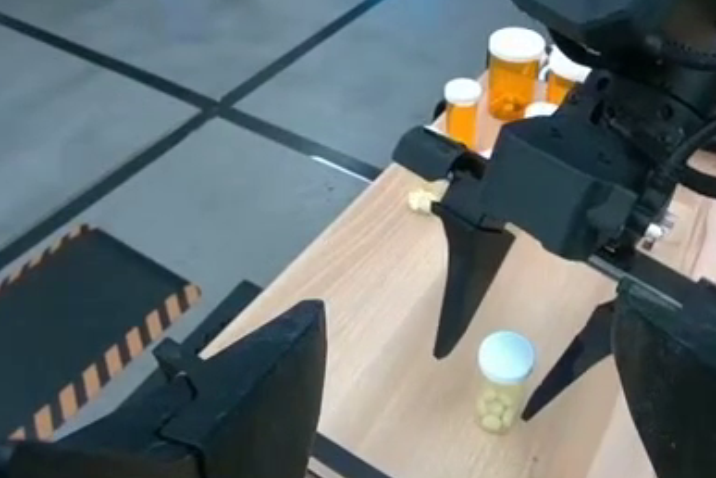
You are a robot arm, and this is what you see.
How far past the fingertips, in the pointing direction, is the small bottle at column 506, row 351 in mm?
152mm.
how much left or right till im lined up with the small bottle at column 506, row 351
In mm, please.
Right 33mm.
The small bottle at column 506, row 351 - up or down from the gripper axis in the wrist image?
Down.
